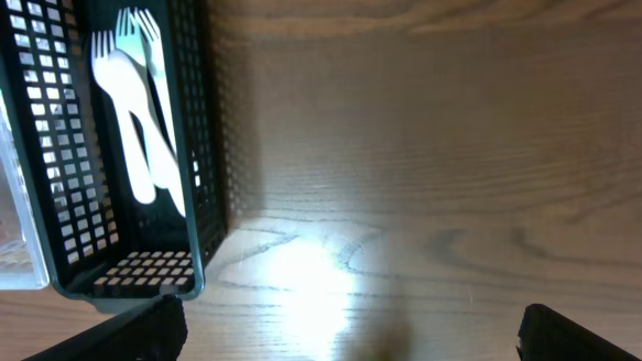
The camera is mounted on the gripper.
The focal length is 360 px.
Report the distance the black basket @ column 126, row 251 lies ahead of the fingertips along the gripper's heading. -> 9 in
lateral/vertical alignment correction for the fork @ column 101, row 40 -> 9 in to the left, 3 in up
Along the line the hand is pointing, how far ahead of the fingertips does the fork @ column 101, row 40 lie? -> 11 in
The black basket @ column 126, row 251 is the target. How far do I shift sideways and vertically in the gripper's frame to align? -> 9 in to the left, 5 in down
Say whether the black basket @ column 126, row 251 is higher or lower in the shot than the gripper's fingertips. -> higher
